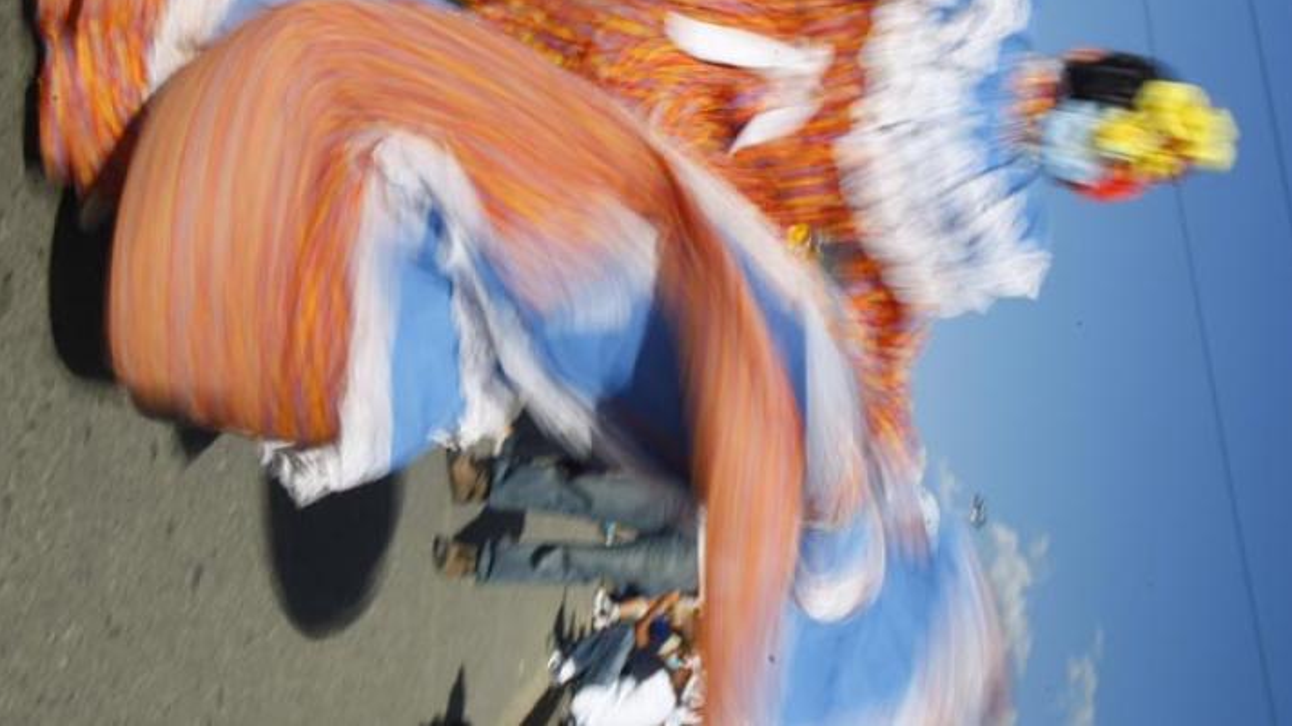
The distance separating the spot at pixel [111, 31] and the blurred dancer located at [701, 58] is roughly 0.90 meters.
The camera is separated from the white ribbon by 3.10 meters.
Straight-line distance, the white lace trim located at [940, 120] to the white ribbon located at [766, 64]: 0.28 meters.
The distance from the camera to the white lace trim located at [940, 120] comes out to 2.99 meters.
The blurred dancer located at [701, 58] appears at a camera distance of 3.12 meters.
